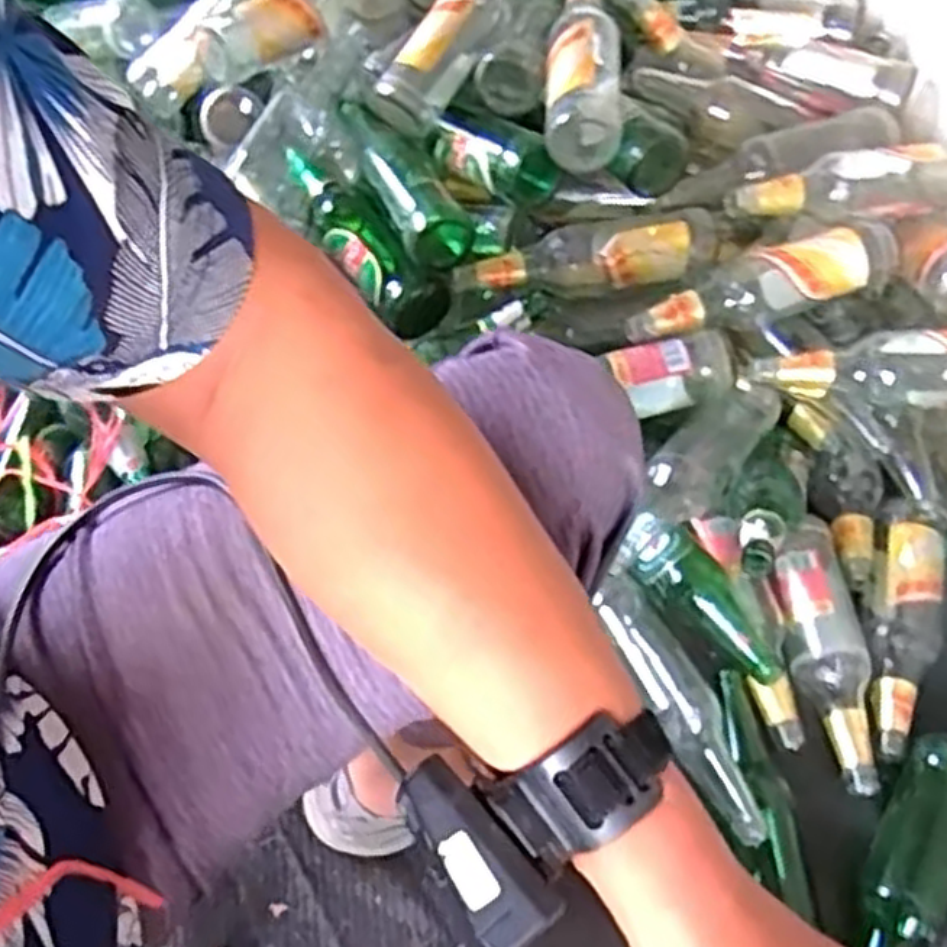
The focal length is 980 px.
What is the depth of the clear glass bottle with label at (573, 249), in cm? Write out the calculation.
Edge pixels: (457, 275), (720, 244)
True span ≈ 26.7 cm
Span in pixels = √((720 − 457)² + (275 − 244)²) = 265 px
Depth = focal length × true span ÷ span in pixels = 980 × 26.7 ÷ 265 = 98.7 cm
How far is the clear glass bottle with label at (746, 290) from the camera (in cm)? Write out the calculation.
Edge pixels: (626, 332), (895, 243)
True span ≈ 27.5 cm
Span in pixels = √((895 − 626)² + (332 − 243)²) = 283 px
Depth = focal length × true span ÷ span in pixels = 980 × 27.5 ÷ 283 = 95.2 cm
